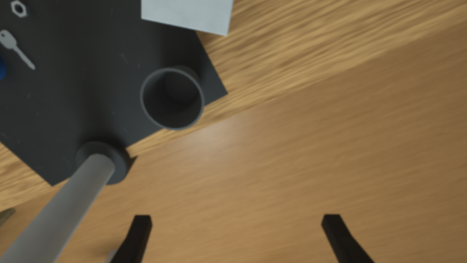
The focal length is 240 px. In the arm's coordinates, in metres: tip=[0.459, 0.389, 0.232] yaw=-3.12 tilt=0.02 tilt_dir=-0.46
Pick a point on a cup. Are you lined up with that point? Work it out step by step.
Cup: at (172, 97)
Spot straight below the gripper: (228, 83)
Error right in the picture ~ -0.083 m
Error up in the picture ~ -0.021 m
Picture right, in the arm's axes = (cos(yaw), sin(yaw)) = (cos(-3.12), sin(-3.12)) = (-1.000, -0.022)
Picture up, in the arm's axes = (-sin(yaw), cos(yaw)) = (0.022, -1.000)
Move = error right * picture right + error up * picture up = -0.083 * (-1.000, -0.022) + (-0.021) * (0.022, -1.000) = (0.083, 0.023) m
Goal = tip + move = (0.459, 0.389) + (0.083, 0.023) = (0.542, 0.412) m
Distance to move = sqrt(0.083**2 + 0.023**2) = 0.086 m
Lined up (within 0.02 m)? 0.086 >= 0.02, so no
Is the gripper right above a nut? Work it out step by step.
Nut: at (17, 9)
Spot straight below the gripper: (228, 83)
Error right in the picture ~ -0.268 m
Error up in the picture ~ 0.091 m
Picture right, in the arm's axes = (cos(yaw), sin(yaw)) = (cos(-3.12), sin(-3.12)) = (-1.000, -0.022)
Picture up, in the arm's axes = (-sin(yaw), cos(yaw)) = (0.022, -1.000)
Move = error right * picture right + error up * picture up = -0.268 * (-1.000, -0.022) + 0.091 * (0.022, -1.000) = (0.270, -0.085) m
Goal = tip + move = (0.459, 0.389) + (0.270, -0.085) = (0.729, 0.304) m
Distance to move = sqrt(0.270**2 + (-0.085)**2) = 0.283 m
Lined up (within 0.02 m)? 0.283 >= 0.02, so no
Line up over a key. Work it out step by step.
Key: at (13, 43)
Spot straight below the gripper: (228, 83)
Error right in the picture ~ -0.292 m
Error up in the picture ~ 0.051 m
Picture right, in the arm's axes = (cos(yaw), sin(yaw)) = (cos(-3.12), sin(-3.12)) = (-1.000, -0.022)
Picture up, in the arm's axes = (-sin(yaw), cos(yaw)) = (0.022, -1.000)
Move = error right * picture right + error up * picture up = -0.292 * (-1.000, -0.022) + 0.051 * (0.022, -1.000) = (0.293, -0.045) m
Goal = tip + move = (0.459, 0.389) + (0.293, -0.045) = (0.752, 0.344) m
Distance to move = sqrt(0.293**2 + (-0.045)**2) = 0.296 m
Already lined up (within 0.02 m)? 0.296 >= 0.02, so no
